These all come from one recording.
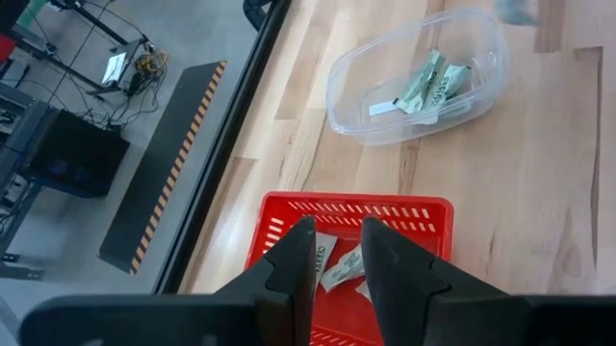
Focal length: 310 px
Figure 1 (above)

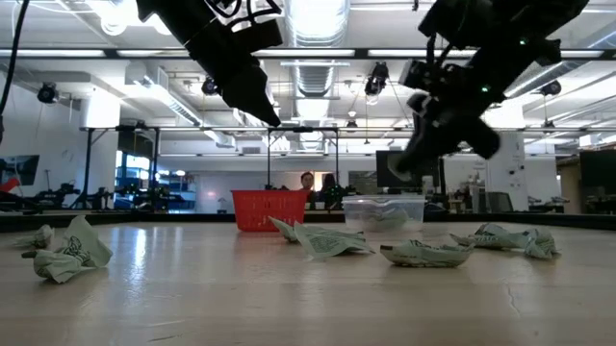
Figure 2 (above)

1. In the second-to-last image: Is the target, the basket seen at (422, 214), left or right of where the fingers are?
right
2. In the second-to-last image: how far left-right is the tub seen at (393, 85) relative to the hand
73 mm to the right
